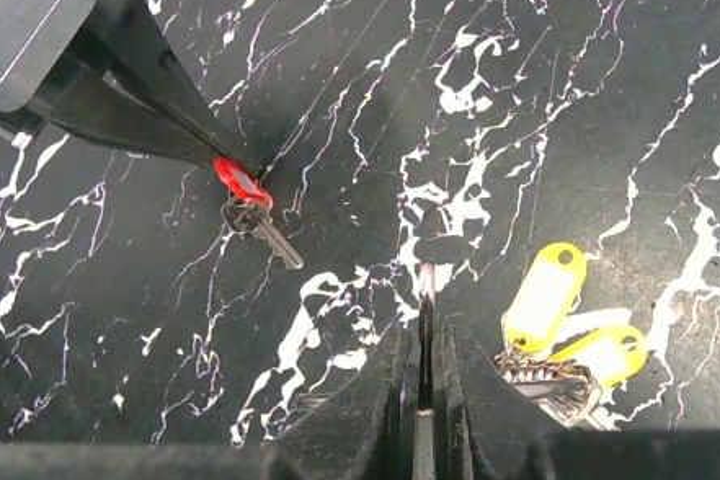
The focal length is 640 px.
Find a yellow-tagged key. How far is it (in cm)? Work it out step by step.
Location: (549, 289)
Endpoints: (517, 349), (573, 246)
Size in pixels = sqrt((573 - 517)^2 + (349 - 246)^2) = 117 px
Physical size: about 4.9 cm
Distance from the camera = focal length * physical size / size in pixels = 640 * 4.9 / 117 = 26.8 cm
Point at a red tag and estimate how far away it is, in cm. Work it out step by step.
Location: (237, 180)
Endpoints: (217, 159), (264, 206)
Size in pixels = sqrt((264 - 217)^2 + (206 - 159)^2) = 66 px
Physical size: about 3.1 cm
Distance from the camera = focal length * physical size / size in pixels = 640 * 3.1 / 66 = 30.1 cm
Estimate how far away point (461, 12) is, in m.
0.303
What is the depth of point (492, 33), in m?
0.297
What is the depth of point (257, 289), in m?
0.311
